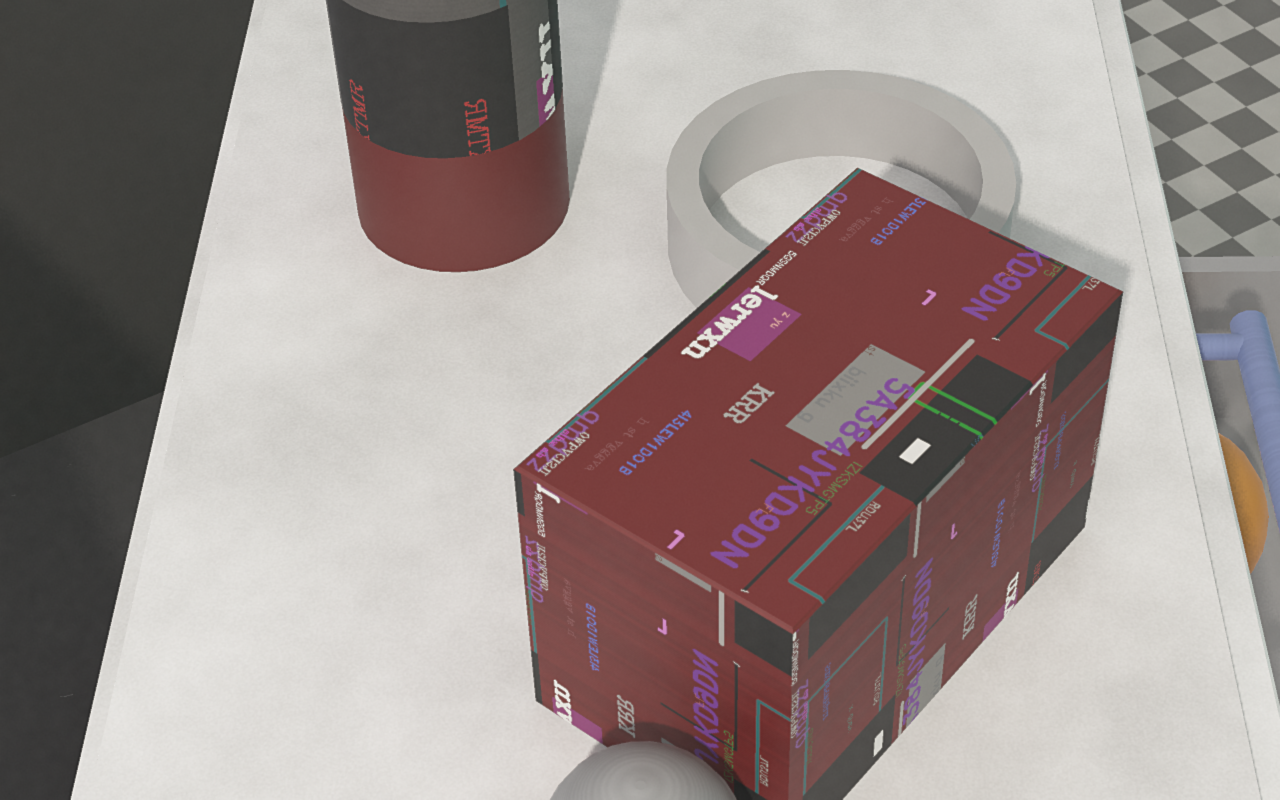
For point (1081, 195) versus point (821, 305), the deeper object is point (1081, 195).
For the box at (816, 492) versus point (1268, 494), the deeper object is point (1268, 494).
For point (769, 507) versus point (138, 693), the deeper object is point (138, 693).
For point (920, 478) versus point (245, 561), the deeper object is point (245, 561).
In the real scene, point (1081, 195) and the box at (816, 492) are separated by 21.8cm, point to point.
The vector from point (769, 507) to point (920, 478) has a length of 3.2cm.
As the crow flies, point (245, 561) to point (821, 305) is 15.8cm.
